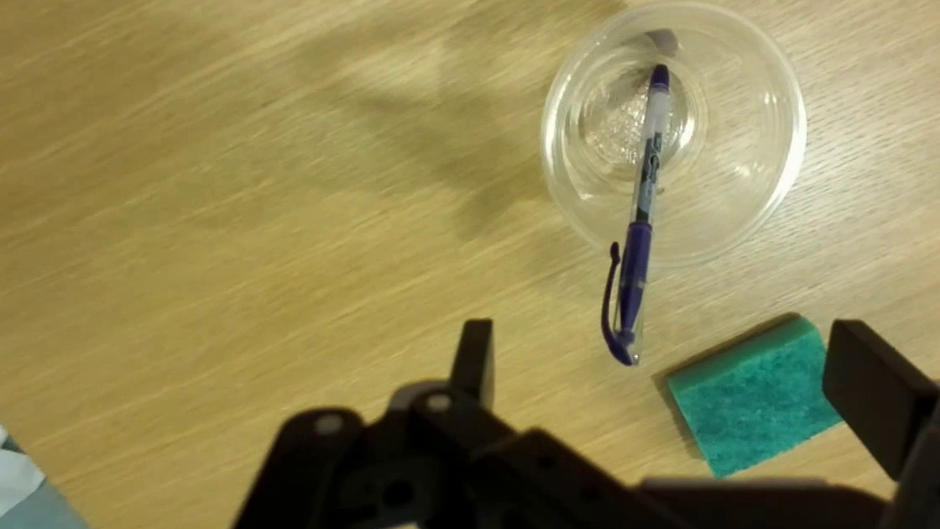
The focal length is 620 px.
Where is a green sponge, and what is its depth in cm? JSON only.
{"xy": [755, 407], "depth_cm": 32.9}
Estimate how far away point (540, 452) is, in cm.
9.3
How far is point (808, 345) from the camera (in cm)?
31.9
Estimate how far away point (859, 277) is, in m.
0.326
